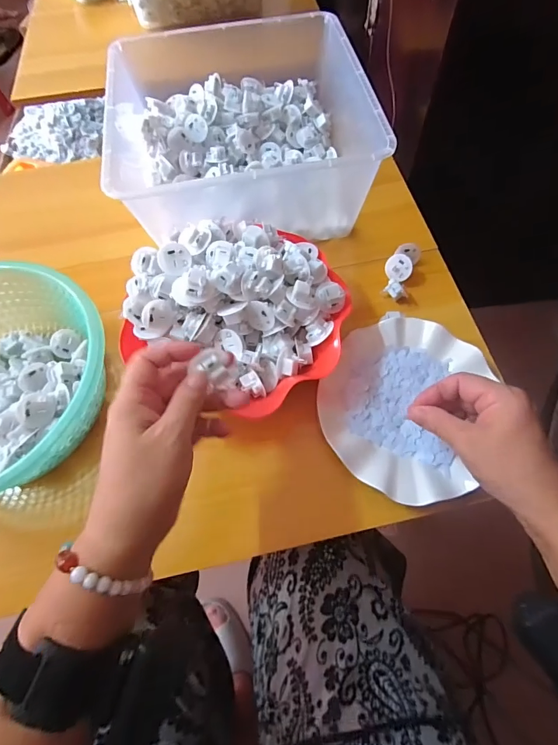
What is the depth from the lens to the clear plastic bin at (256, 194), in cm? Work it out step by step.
Edge pixels: (103, 135), (395, 137)
Physical size parallel to the image plane ≈ 37.8 cm
Size in the image = √((395 − 103)² + (137 − 135)²) = 292 px
Focal length ≈ 400 px
Depth = focal length × physical size / size in the image = 400 × 37.8 / 292 = 51.8 cm
